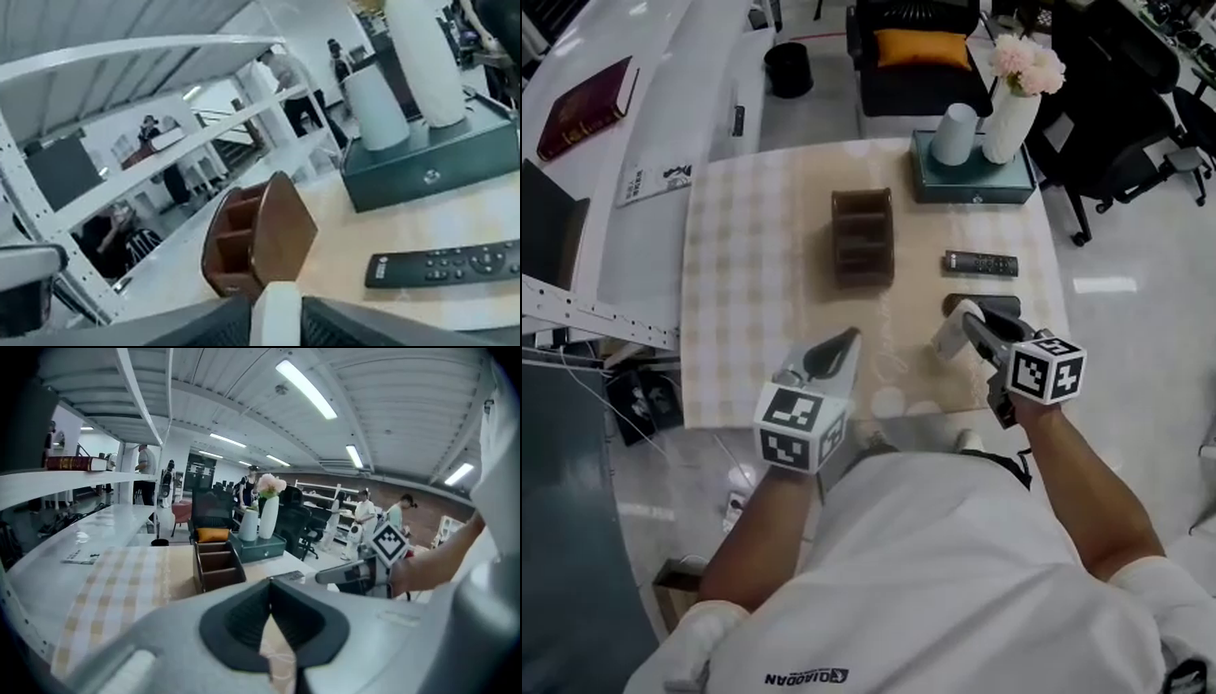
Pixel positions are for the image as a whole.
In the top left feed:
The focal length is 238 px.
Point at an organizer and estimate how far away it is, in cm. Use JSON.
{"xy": [252, 236], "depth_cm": 27.0}
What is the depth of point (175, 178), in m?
3.830
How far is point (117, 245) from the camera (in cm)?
191.3
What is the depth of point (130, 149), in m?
3.870
